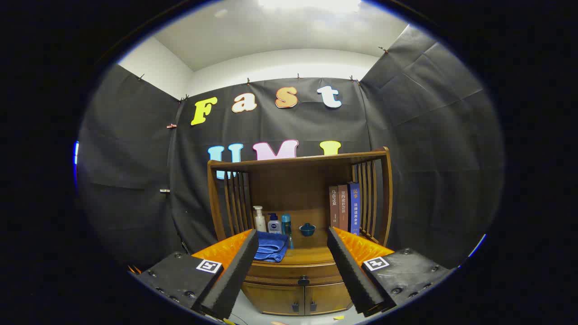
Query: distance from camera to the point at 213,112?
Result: 46.1 in
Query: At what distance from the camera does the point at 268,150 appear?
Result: 43.3 in
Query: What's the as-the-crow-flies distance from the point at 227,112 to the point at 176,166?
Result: 29.4 in
